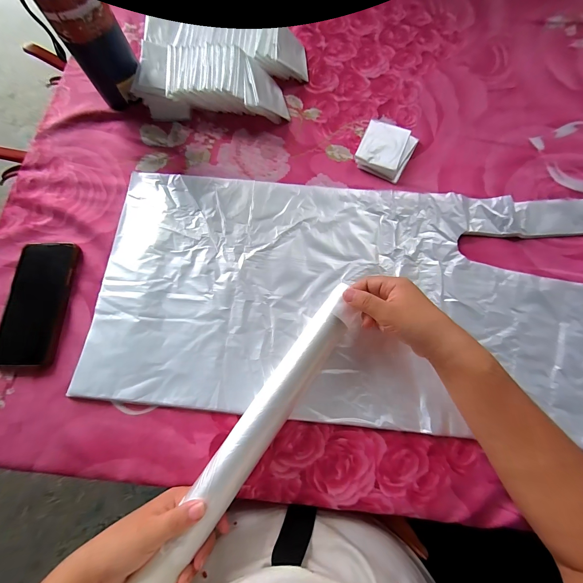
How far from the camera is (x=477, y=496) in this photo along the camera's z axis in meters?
0.293

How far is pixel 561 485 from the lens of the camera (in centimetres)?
21.3

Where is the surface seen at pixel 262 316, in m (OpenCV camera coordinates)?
(-0.036, 0.031, 0.344)

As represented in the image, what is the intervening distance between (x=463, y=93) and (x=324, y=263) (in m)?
0.364

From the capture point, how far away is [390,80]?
0.449 meters

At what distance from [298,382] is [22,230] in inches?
17.24

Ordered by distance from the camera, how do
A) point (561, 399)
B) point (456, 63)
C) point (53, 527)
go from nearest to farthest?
point (561, 399) < point (456, 63) < point (53, 527)

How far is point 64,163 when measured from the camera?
0.416 m

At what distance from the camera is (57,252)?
371 millimetres

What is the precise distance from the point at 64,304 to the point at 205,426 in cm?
24.0

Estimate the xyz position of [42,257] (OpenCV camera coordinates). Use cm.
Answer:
(-33.3, -4.5, 36.8)

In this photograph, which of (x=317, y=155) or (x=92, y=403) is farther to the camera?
(x=317, y=155)

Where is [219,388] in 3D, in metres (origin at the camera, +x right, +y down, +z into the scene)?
(-0.084, 0.113, 0.321)

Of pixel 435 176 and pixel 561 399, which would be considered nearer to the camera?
pixel 561 399

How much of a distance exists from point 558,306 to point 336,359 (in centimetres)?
28.1

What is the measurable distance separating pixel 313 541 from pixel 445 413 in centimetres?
19.4

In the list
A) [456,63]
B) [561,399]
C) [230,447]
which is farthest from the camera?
[456,63]

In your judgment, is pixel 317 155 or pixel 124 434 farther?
pixel 317 155

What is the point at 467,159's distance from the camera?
1.335ft

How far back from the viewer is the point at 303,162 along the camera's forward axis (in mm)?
409

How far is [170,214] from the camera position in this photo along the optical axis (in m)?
0.381

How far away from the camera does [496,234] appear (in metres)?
0.368

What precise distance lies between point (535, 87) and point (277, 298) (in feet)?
1.727
